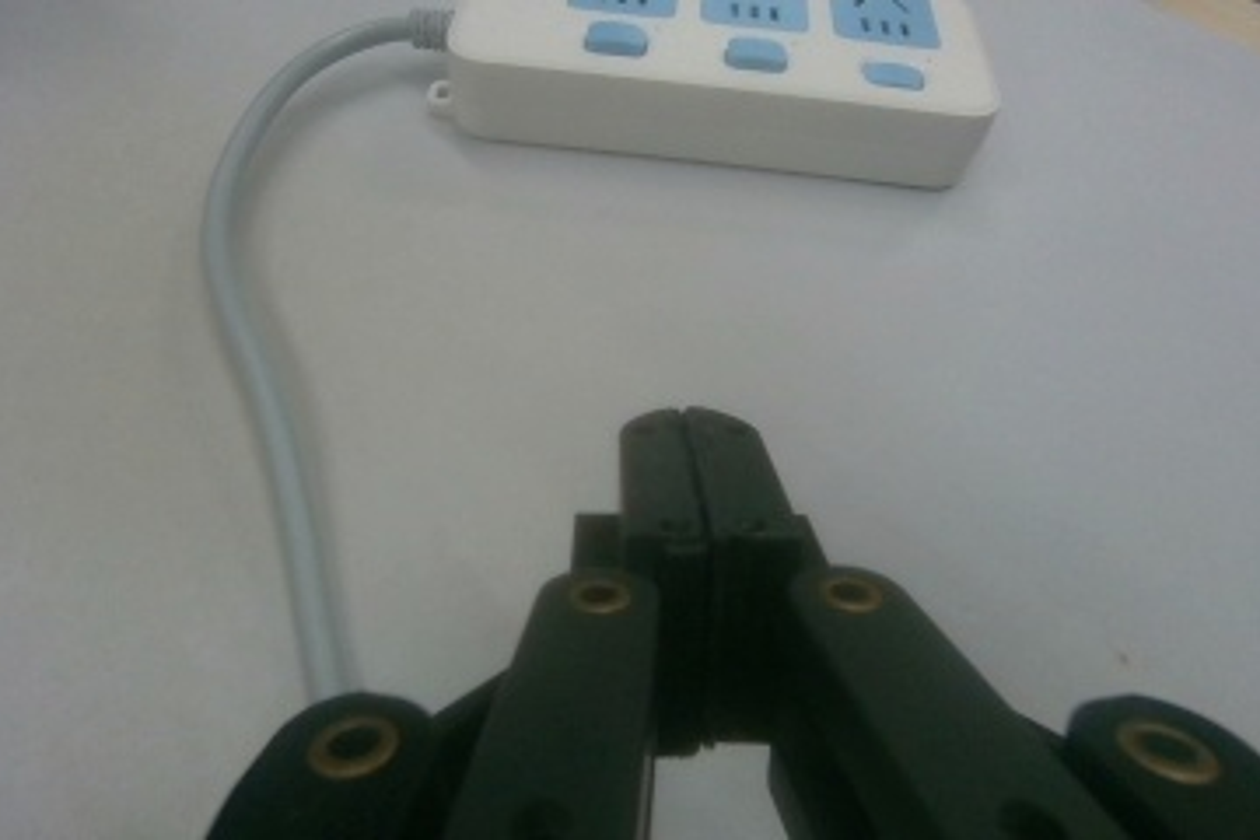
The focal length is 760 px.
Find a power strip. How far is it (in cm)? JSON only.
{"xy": [841, 89], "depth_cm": 22.3}
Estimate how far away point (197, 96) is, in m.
0.25
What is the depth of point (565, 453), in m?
0.18
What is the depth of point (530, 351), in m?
0.20
